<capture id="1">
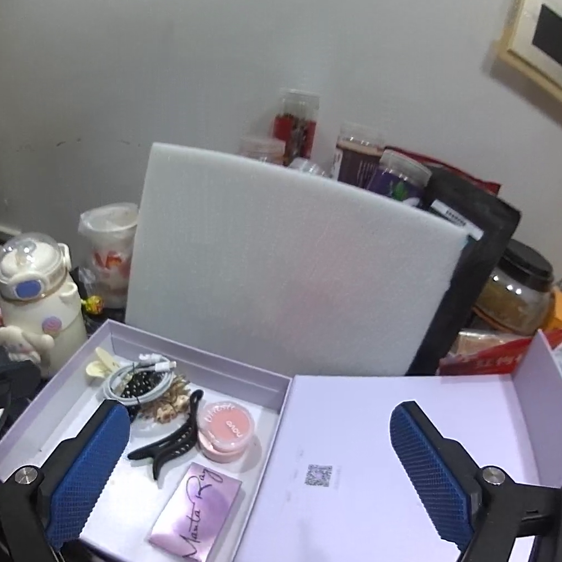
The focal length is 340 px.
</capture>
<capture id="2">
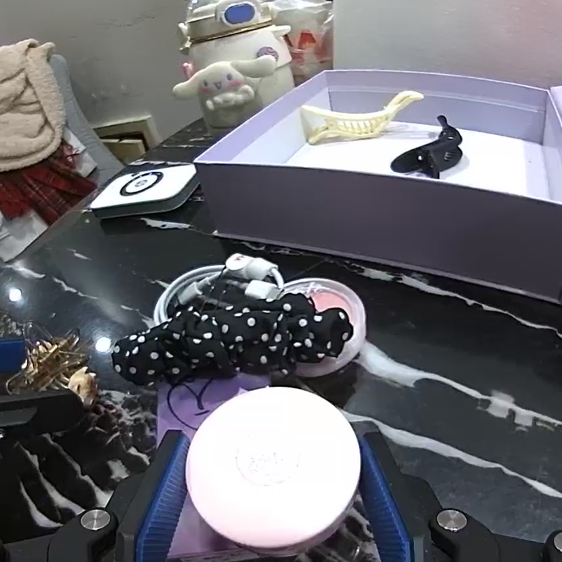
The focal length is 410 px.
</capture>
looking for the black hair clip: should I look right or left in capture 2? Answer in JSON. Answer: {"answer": "right"}
